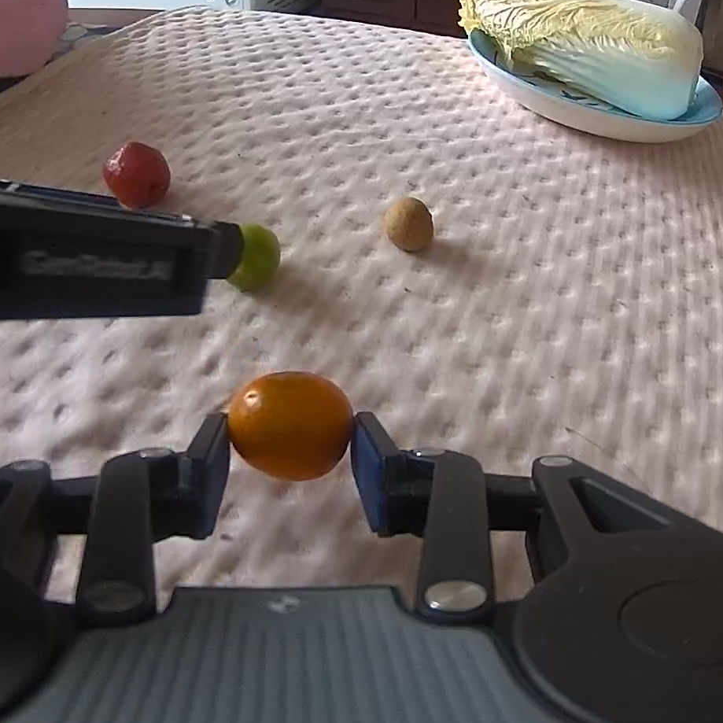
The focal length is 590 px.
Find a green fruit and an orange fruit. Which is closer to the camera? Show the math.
Green fruit: at (261, 251), depth ~ 23.7 cm
Orange fruit: at (287, 421), depth ~ 12.6 cm
Depths: 12.6 < 23.7
Closer to the camera: orange fruit
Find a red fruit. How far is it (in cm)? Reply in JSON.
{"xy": [134, 172], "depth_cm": 28.2}
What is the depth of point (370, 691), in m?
0.043
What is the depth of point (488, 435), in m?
0.187
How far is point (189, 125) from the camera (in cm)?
36.1
